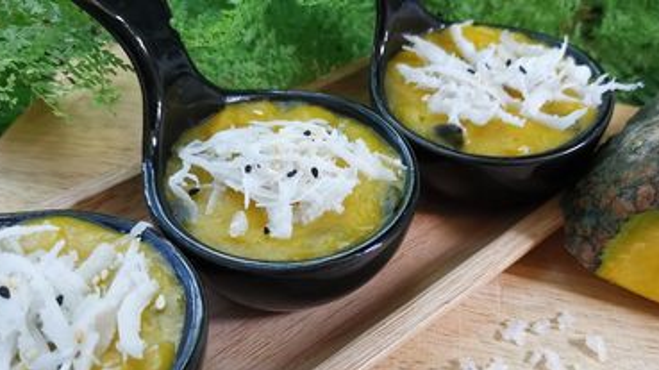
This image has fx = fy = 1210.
[request] Work out how far the food portion in spoon at (x=493, y=92) is from the camera's viewpoint. Answer in millimeters. Number only.
[reply] 384
[request] longest dimension the food portion in spoon at (x=493, y=92)
Answer in millimeters. Number only.
[reply] 80
